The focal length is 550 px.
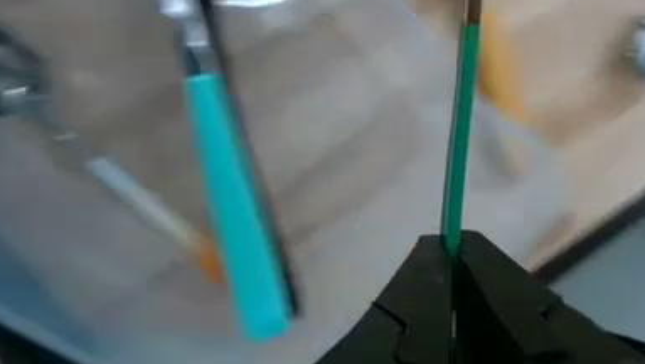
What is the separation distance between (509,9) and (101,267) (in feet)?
0.693

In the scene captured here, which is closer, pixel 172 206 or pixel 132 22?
pixel 132 22

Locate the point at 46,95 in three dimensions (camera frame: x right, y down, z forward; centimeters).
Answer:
(-9.5, -3.1, 20.2)

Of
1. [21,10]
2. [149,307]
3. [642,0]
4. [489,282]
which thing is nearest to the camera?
[489,282]

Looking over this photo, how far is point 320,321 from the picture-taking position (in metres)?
0.275

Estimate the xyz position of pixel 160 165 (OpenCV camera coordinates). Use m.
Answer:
(-0.062, -0.007, 0.223)

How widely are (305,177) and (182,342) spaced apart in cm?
9.1

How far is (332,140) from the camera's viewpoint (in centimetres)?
24.3

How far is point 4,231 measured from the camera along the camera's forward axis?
214 mm

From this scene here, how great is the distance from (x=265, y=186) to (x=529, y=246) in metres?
0.162

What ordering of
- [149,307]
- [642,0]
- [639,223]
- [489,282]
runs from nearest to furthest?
[489,282] → [149,307] → [642,0] → [639,223]

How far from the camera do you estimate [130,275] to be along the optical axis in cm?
23.4

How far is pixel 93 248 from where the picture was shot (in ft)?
0.741

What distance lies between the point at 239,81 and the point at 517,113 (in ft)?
0.464

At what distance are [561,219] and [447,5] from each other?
14.9 centimetres

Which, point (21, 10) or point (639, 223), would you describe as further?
point (639, 223)

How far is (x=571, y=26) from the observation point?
0.864ft

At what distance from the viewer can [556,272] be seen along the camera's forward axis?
0.316 metres

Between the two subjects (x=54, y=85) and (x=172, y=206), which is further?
(x=172, y=206)

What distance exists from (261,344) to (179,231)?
0.073m

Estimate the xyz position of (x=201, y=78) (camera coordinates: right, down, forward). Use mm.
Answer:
(-41, -36, 195)

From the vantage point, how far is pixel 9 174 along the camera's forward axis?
207 millimetres

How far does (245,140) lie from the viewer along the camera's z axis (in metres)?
0.230
